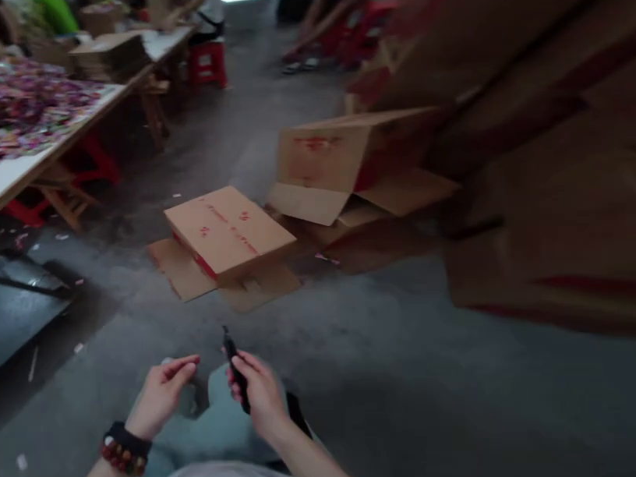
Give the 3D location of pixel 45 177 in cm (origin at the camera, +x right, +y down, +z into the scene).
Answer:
(-105.3, -35.8, 64.0)

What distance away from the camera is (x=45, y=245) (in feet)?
3.040

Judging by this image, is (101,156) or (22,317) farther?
(101,156)

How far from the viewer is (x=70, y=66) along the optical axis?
79.7cm

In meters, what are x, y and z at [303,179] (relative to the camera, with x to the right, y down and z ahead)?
(-0.048, -0.343, 1.208)

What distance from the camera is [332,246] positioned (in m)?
1.372

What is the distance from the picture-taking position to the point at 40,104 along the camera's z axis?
631 mm

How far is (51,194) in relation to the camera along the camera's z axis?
2.449 ft

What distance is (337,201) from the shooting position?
120.1cm

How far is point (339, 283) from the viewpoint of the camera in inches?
57.31

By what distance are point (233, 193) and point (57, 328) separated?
1268mm

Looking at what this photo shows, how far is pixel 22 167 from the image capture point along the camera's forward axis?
1.697 ft

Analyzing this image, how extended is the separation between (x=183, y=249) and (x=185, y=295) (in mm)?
334

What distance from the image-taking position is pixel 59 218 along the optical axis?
1050 millimetres

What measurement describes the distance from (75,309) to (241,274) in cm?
88.8

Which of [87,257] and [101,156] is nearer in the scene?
[87,257]

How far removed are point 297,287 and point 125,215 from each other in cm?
109.9

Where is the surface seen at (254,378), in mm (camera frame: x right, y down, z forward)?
(-77, 259, 359)

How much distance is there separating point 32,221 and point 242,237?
53.47 inches

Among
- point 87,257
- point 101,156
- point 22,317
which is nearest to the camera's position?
point 22,317

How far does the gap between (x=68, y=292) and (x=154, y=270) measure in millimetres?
443

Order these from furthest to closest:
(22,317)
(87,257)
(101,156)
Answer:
(101,156) → (87,257) → (22,317)
